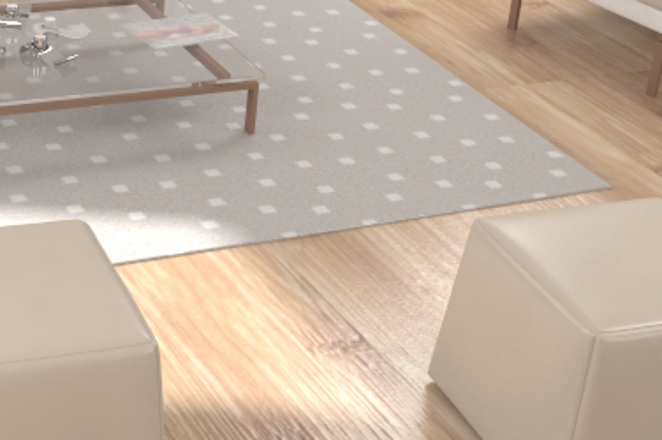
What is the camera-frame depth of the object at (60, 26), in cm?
409.9
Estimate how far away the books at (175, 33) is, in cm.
422.6
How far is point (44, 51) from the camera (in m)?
3.93
